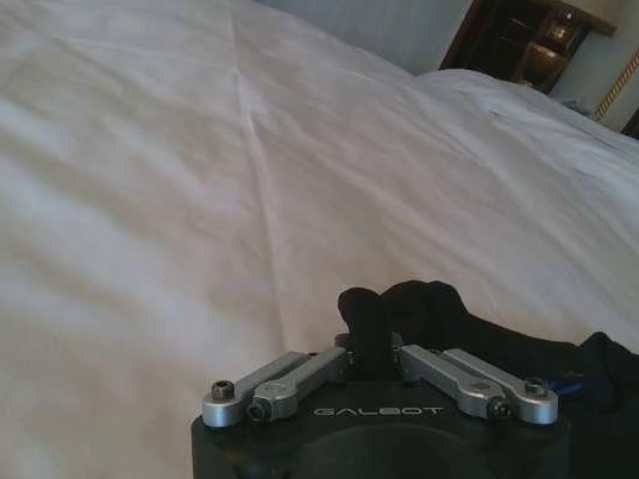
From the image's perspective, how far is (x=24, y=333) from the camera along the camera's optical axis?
0.607 ft

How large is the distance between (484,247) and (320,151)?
0.595ft

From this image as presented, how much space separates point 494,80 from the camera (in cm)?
150.9

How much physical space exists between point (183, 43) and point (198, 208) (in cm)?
37.0

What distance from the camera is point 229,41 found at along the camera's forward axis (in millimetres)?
657

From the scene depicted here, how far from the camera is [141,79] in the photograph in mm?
446

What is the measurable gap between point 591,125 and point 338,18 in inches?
88.99

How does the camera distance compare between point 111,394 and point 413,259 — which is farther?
point 413,259

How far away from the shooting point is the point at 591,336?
0.357 meters

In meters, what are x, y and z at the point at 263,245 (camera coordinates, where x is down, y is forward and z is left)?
(0.003, 0.281, 0.033)

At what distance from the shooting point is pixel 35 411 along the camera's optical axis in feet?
0.524

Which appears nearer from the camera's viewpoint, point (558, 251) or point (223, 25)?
point (558, 251)

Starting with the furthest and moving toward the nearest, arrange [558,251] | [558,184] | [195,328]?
[558,184]
[558,251]
[195,328]

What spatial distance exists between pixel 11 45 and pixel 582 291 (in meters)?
0.564

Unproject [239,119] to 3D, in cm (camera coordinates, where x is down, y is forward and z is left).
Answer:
(-11.1, 43.7, 7.3)

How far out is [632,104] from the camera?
198.0 centimetres

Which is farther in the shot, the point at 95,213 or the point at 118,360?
the point at 95,213

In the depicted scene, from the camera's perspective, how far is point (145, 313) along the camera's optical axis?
213 millimetres

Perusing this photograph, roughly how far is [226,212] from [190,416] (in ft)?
0.476

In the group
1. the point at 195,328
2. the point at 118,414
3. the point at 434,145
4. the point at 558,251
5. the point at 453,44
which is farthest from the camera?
the point at 453,44

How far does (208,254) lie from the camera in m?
0.258

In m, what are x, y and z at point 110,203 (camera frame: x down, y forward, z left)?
(-0.020, 0.266, 0.116)

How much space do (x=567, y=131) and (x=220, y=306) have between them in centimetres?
109.1
